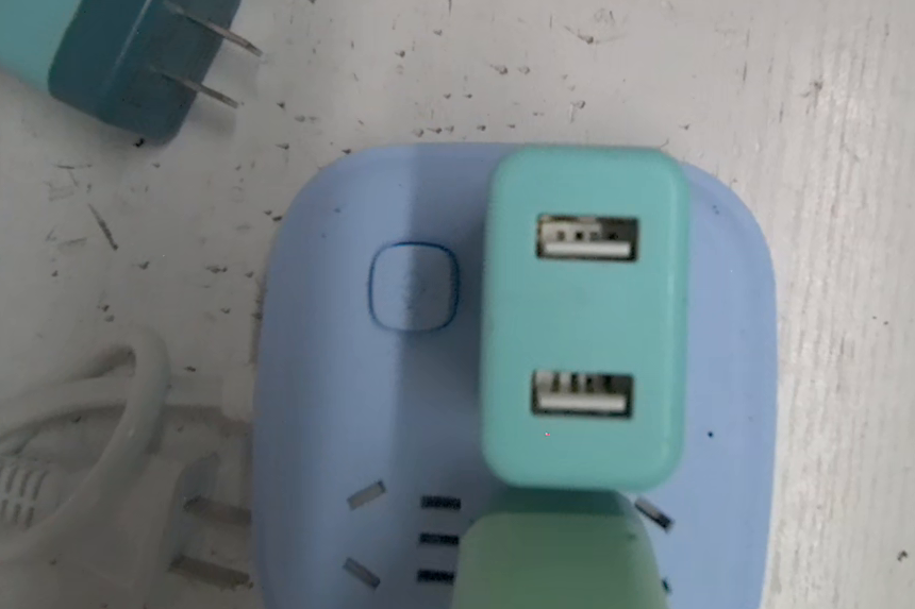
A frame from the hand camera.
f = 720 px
1. Quick one: the teal two-port USB charger wider than 1.9 inches? Return JSON.
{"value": false}
2. left or right: which way does the pale blue square socket go to reach the teal two-port USB charger? Return JSON.
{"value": "right"}
